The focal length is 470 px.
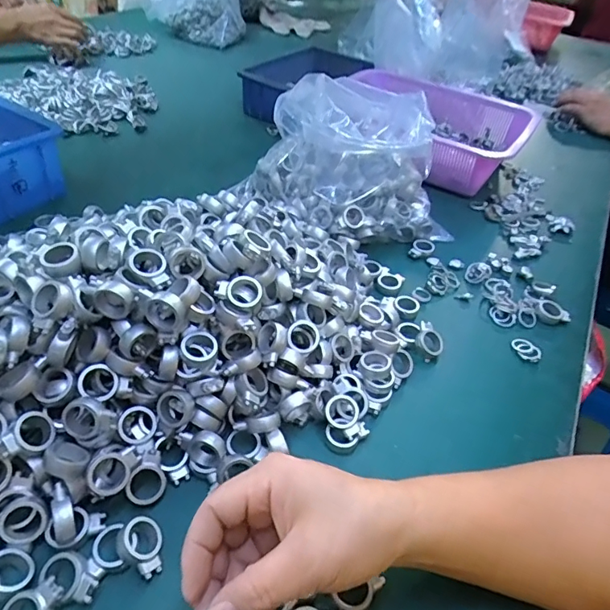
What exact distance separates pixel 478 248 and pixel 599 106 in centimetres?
38.8

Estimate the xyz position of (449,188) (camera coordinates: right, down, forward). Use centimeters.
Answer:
(20.1, -16.2, 65.1)

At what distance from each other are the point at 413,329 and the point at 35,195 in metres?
0.457

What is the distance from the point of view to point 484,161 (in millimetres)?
586

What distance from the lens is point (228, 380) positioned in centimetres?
34.8

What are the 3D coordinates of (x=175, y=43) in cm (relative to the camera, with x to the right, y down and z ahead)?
(-29.2, -58.9, 105.1)

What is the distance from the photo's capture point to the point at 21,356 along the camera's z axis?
0.302 meters

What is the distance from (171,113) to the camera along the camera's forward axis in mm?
791

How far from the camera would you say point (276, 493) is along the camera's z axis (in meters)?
0.236

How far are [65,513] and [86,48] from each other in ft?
3.246

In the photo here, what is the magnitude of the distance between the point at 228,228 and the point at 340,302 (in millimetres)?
110

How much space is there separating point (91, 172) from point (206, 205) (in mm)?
278

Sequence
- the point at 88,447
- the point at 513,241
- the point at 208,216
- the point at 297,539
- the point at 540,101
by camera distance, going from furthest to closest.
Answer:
the point at 540,101
the point at 513,241
the point at 208,216
the point at 88,447
the point at 297,539

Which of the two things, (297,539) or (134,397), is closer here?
(297,539)

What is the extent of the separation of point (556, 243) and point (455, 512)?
0.442 m

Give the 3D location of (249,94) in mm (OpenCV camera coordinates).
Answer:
(-95, -356, 790)

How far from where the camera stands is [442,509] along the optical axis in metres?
0.249

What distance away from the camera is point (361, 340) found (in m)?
0.406

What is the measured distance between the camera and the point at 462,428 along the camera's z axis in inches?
15.09

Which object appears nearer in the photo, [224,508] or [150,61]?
[224,508]

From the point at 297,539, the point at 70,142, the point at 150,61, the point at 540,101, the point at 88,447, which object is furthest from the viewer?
the point at 150,61

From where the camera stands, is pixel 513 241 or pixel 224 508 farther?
pixel 513 241

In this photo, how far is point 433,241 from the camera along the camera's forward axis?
56.7cm
